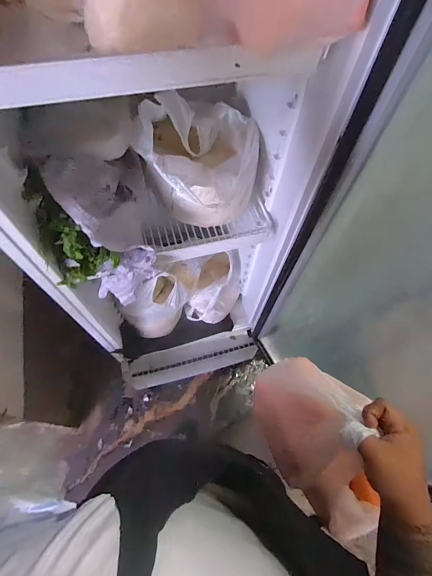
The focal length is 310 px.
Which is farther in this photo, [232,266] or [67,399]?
[67,399]

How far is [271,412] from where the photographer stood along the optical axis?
1.821ft

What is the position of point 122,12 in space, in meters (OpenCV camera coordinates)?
(-0.093, -0.273, 0.308)

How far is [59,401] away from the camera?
1353mm

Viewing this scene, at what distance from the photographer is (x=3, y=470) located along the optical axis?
2.331 feet

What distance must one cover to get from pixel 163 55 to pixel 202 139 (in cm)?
29.0

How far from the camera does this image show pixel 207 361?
1.441 metres

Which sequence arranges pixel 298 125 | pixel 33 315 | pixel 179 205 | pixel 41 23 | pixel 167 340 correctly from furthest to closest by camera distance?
pixel 33 315, pixel 167 340, pixel 179 205, pixel 298 125, pixel 41 23

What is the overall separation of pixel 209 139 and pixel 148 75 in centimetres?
30.5

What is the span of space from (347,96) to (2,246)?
50.8 centimetres

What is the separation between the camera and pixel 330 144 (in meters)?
0.440

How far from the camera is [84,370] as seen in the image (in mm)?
1417

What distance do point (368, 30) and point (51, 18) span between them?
344 mm

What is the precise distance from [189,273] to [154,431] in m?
0.855

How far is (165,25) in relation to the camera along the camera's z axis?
0.319 metres

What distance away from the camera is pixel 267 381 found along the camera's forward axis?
0.580 metres

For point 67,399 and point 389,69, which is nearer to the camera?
point 389,69

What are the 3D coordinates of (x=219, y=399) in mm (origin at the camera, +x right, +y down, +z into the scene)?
(19, 538, 1496)

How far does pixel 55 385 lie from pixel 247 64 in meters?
1.423

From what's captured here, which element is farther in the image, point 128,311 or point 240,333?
point 240,333

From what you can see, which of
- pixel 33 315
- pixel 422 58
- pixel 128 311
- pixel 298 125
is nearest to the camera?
pixel 422 58

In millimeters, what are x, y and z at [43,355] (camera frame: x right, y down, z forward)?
(-745, 294, 1341)

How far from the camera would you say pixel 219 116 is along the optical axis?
64.2cm
